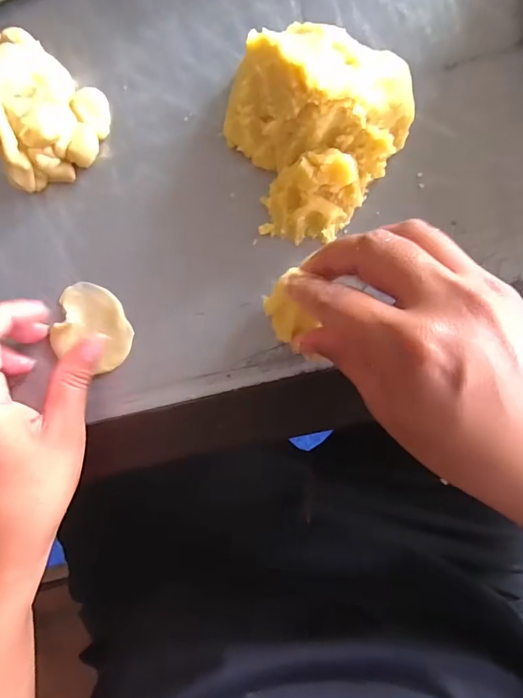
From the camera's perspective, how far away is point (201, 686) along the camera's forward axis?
0.242m

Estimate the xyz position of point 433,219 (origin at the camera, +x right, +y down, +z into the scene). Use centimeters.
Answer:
(10.3, -7.7, 26.6)

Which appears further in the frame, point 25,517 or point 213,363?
point 213,363

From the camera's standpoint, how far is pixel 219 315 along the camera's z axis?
278mm

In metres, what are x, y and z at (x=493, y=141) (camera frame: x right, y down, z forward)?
(0.136, -0.122, 0.262)

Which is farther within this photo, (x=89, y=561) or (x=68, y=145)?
(x=89, y=561)

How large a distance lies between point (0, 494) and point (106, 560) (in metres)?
0.202

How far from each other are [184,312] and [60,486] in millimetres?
121

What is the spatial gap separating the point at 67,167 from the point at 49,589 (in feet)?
1.773

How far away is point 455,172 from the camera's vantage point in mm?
264

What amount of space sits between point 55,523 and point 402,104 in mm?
294

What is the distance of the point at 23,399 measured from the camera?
0.961 feet

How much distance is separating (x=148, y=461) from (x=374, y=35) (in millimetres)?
292

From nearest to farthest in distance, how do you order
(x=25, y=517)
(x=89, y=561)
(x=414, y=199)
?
(x=25, y=517) < (x=414, y=199) < (x=89, y=561)

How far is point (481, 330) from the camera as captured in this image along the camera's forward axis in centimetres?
17.3

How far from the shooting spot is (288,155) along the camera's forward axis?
25.9 centimetres

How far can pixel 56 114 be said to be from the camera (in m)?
0.263

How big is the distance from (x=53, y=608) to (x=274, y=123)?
624 mm

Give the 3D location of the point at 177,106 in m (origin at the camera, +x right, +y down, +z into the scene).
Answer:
(-0.053, -0.152, 0.275)

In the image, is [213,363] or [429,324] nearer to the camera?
[429,324]

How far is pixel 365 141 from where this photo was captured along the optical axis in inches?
9.76

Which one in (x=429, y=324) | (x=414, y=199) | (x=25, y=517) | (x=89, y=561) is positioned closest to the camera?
(x=429, y=324)

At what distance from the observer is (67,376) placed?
26.0cm
